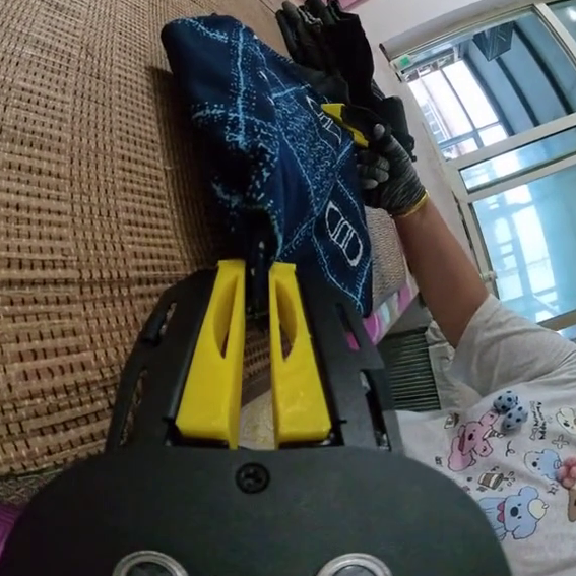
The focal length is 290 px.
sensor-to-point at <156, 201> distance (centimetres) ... 16
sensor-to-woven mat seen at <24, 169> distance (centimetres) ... 9
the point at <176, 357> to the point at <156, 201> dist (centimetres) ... 13
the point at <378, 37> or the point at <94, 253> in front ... point at <94, 253>
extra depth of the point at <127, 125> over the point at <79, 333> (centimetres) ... 4
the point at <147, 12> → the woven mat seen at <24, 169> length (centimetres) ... 23
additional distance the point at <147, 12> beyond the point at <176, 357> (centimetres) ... 10
